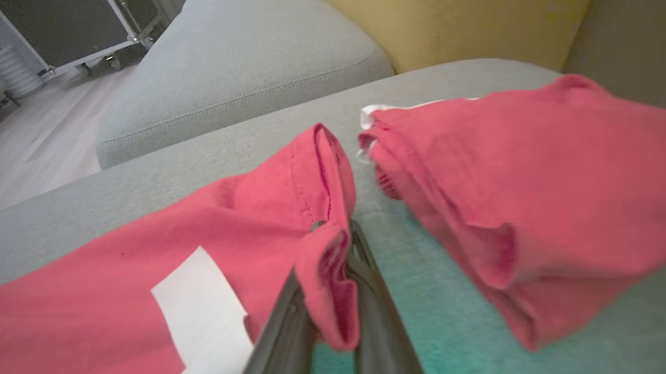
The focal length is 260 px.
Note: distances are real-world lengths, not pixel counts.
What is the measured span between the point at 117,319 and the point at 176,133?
1.227ft

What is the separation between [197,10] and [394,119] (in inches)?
42.36

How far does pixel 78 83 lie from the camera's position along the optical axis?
6.811 feet

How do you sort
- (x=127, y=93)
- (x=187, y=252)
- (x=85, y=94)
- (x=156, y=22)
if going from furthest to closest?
(x=156, y=22) → (x=85, y=94) → (x=127, y=93) → (x=187, y=252)

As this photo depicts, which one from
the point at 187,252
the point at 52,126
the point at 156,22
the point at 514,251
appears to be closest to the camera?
the point at 514,251

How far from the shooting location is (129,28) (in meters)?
1.895

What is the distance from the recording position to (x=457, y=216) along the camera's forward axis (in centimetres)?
11.1

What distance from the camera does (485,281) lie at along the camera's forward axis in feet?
0.348

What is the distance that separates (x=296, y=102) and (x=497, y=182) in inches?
15.00

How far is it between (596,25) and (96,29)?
2.677 meters

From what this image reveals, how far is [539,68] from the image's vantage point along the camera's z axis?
296mm

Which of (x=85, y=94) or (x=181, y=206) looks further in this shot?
(x=85, y=94)

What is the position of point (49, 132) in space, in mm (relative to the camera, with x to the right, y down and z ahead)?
(-1633, -317, 1449)

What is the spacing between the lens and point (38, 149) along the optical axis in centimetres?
131.4

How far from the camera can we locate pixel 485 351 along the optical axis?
0.100 meters

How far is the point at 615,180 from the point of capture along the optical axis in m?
0.099

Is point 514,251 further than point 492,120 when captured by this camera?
No

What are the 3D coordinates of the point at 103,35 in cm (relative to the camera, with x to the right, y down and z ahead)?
(-164.6, -109.2, 187.0)

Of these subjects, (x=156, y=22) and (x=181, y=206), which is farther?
(x=156, y=22)

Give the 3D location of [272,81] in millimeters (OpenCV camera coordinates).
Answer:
(-99, -170, 436)

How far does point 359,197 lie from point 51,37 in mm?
2772

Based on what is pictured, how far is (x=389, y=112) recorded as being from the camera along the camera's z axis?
0.542 ft

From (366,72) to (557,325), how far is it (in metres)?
0.442
